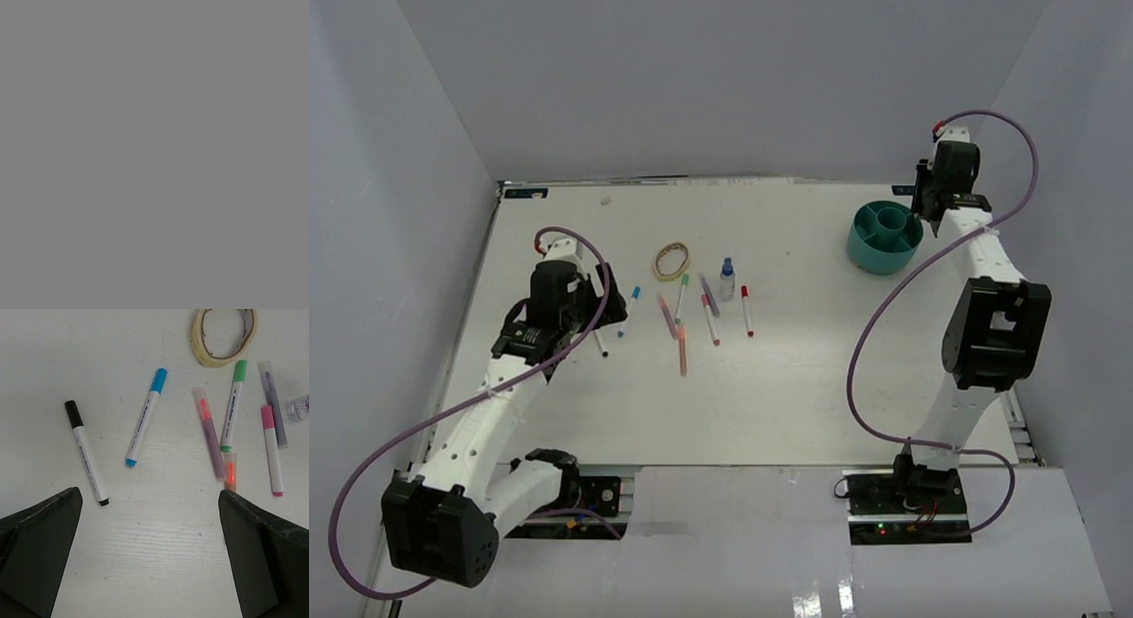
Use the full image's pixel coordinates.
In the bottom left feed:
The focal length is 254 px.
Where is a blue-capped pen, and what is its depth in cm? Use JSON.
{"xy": [144, 418], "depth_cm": 29.7}
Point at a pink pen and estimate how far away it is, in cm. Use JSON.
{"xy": [272, 446], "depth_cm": 33.6}
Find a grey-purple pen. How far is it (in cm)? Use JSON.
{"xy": [273, 405], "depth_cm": 33.7}
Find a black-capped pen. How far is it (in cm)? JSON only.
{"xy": [86, 452], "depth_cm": 28.3}
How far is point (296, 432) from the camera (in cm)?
35.5
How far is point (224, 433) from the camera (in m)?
0.323
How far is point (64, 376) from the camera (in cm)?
28.5
